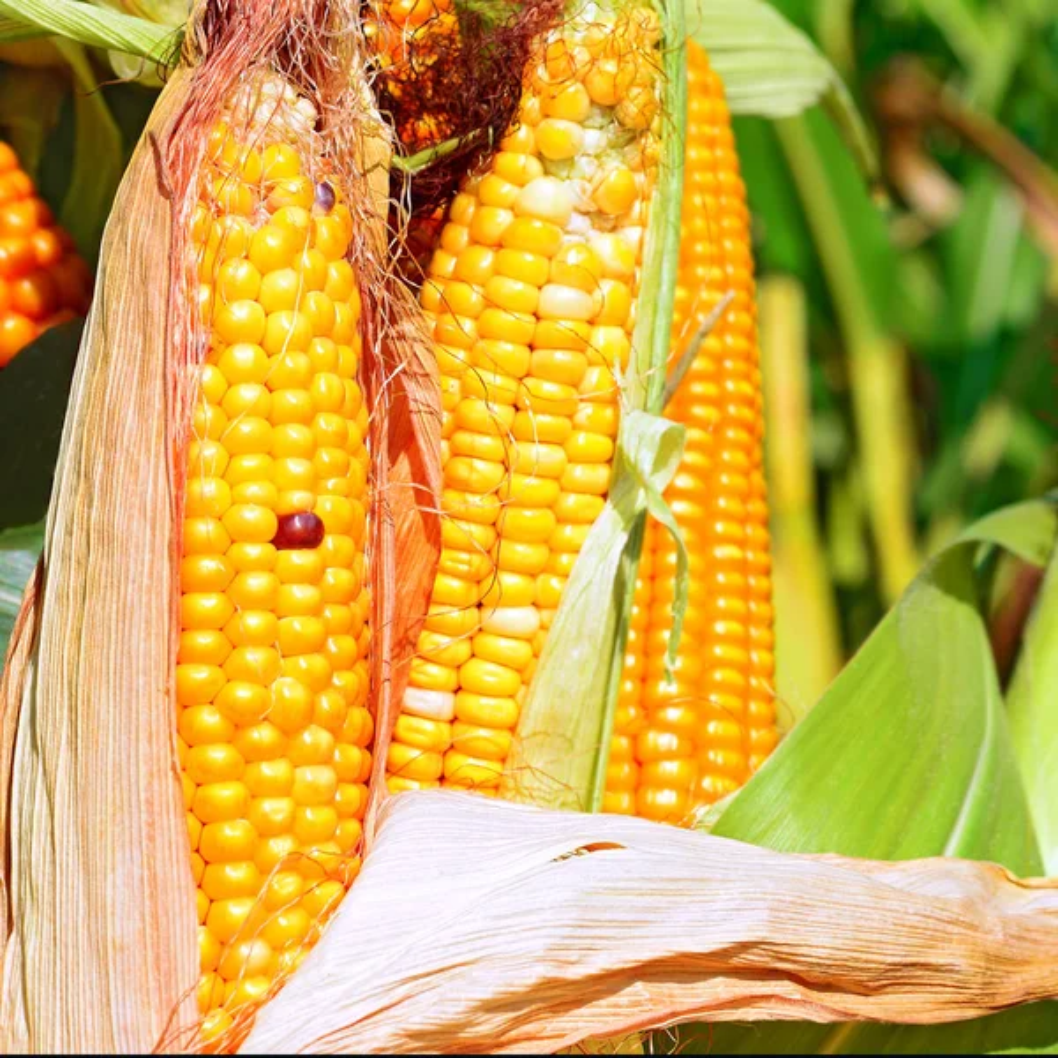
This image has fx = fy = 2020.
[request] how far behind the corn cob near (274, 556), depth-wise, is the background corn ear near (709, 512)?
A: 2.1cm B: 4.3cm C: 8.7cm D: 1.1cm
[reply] C
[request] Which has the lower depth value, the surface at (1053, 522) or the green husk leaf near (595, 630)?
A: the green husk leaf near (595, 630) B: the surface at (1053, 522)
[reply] A
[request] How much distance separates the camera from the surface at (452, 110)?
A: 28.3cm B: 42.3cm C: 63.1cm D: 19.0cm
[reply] B
